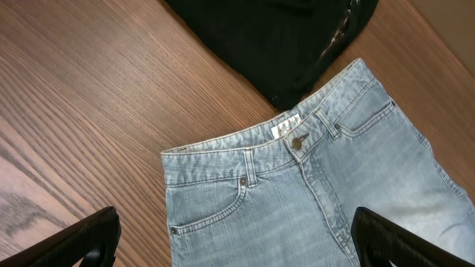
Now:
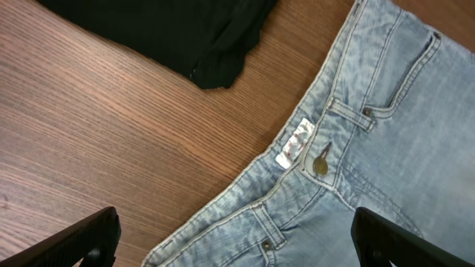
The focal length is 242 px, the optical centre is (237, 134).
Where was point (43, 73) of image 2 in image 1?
[188, 78]
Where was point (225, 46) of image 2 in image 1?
[298, 86]
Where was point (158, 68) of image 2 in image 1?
[251, 91]
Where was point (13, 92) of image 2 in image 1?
[169, 85]
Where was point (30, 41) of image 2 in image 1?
[187, 60]
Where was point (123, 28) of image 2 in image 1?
[245, 65]
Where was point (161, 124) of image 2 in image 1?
[245, 124]
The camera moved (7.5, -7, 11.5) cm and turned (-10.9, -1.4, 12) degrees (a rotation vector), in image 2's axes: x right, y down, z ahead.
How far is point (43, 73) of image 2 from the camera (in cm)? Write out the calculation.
Match in image 1: (188, 78)
Lens distortion: small
Without the rotation = (188, 78) rotated by (10.9, 1.4, -12) degrees = (175, 39)
Shift in x = 175 - 43 = 132 px
Pixels from centre = 175 - 237 = -62 px
Depth = (focal length * move right - pixels from centre * move ahead) / shift = (242 * 7.5 - (-62) * 11.5) / 132 = (1815 - (-713)) / 132 = 2528 / 132 = 19.2 cm
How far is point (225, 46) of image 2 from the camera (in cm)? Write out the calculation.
Match in image 1: (298, 86)
Lens distortion: small
Without the rotation = (298, 86) rotated by (10.9, 1.4, -12) degrees = (291, 22)
Shift in x = 291 - 225 = 66 px
Pixels from centre = 291 - 237 = 54 px
Depth = (focal length * move right - pixels from centre * move ahead) / shift = (242 * 7.5 - 54 * 11.5) / 66 = (1815 - 621) / 66 = 1194 / 66 = 18.1 cm
